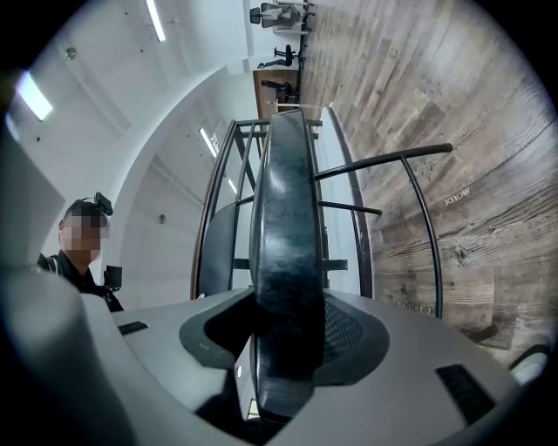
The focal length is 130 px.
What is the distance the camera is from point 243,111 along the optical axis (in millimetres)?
3810

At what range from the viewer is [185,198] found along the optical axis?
349.8 centimetres

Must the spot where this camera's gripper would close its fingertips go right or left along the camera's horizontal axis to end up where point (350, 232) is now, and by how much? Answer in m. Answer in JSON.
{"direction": "right", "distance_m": 0.397}

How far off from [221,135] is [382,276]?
5.818 metres

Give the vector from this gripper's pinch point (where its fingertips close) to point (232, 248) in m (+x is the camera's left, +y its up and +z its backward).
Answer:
(0.280, -0.090, -0.617)

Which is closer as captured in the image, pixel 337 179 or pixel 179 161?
pixel 337 179

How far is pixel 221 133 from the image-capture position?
4118mm

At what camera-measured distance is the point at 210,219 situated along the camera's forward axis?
2.565ft

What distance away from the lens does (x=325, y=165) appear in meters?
1.078

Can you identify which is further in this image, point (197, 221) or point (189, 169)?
point (197, 221)

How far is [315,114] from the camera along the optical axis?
1670 mm

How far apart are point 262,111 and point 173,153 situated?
131.79 inches

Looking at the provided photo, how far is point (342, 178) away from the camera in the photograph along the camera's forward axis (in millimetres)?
803

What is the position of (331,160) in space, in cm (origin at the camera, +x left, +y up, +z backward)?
(-40.0, 51.1, -95.9)

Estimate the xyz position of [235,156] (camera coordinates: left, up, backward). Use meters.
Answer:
(2.260, 3.317, -5.803)

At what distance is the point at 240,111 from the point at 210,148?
179.3 cm

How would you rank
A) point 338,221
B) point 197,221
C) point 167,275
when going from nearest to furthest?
point 338,221, point 167,275, point 197,221

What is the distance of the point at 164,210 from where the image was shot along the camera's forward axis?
9.006 ft

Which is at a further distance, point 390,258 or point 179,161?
point 179,161

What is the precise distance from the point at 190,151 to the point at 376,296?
16.660 ft

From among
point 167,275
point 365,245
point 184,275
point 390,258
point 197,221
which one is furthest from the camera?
point 197,221

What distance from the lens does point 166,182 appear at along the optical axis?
8.779 feet

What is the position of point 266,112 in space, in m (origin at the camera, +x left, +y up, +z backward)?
(0.572, 4.057, -3.914)

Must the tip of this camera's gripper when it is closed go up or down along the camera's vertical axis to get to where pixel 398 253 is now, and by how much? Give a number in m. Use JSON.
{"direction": "down", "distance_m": 0.064}

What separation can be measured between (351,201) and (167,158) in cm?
409.9

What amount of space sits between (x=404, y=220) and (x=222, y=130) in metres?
5.849

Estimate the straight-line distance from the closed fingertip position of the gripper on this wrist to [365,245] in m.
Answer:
0.659
